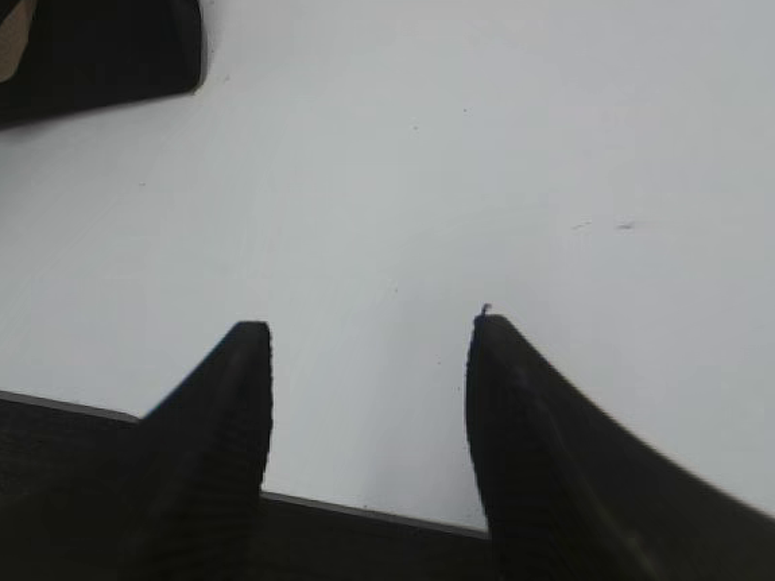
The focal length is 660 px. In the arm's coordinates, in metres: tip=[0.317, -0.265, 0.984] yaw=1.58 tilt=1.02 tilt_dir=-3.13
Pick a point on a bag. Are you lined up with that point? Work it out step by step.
Bag: pixel (81, 28)
Spot straight below the gripper: (372, 552)
Gap right in the picture ≈ -0.167 m
Gap up in the picture ≈ 0.278 m
Picture right, in the arm's axes = (cos(yaw), sin(yaw)) = (cos(1.58), sin(1.58)) = (-0.009, 1.000)
Picture up, in the arm's axes = (-sin(yaw), cos(yaw)) = (-1.000, -0.009)
Move = gap right · picture right + gap up · picture up = -0.167 · (-0.009, 1.000) + 0.278 · (-1.000, -0.009) = (-0.276, -0.170) m
Goal = tip + move = (0.317, -0.265) + (-0.276, -0.170) = (0.041, -0.435) m
Distance to move = √((-0.276)² + (-0.170)²) = 0.324 m
Lined up (within 0.02 m)? 0.324 ≥ 0.02, so no
